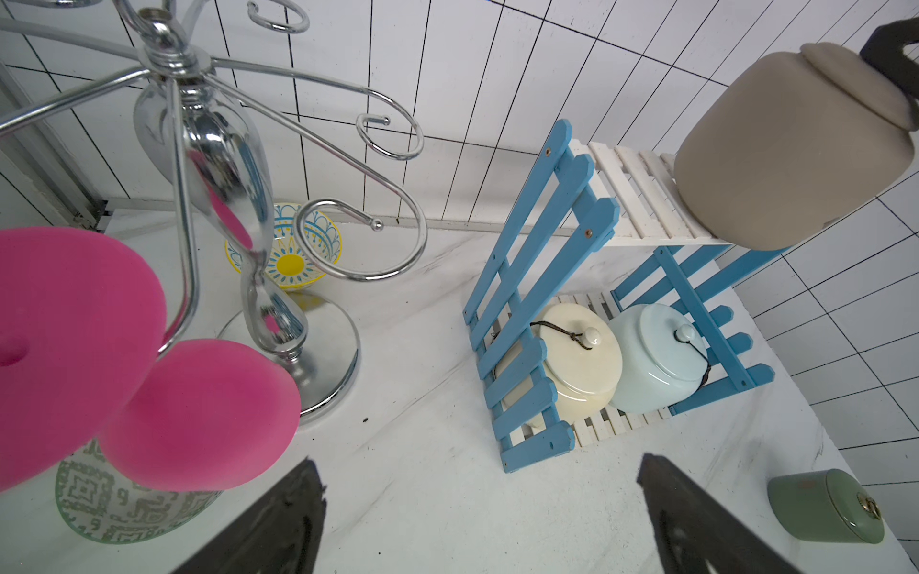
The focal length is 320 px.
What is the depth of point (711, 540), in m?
0.063
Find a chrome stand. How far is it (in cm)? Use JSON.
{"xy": [208, 149], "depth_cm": 15.2}
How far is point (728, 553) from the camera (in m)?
0.059
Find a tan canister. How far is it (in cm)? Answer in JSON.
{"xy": [785, 149], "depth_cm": 20.2}
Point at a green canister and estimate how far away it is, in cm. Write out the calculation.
Pixel: (826, 507)
Edges: (825, 542), (827, 470)
Size in the image = sqrt((827 - 825)^2 + (542 - 470)^2) = 72 px
Real size: about 9.2 cm
Distance from the camera = focal length * real size / size in the image = 320 * 9.2 / 72 = 40.9 cm
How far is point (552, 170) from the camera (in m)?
0.263
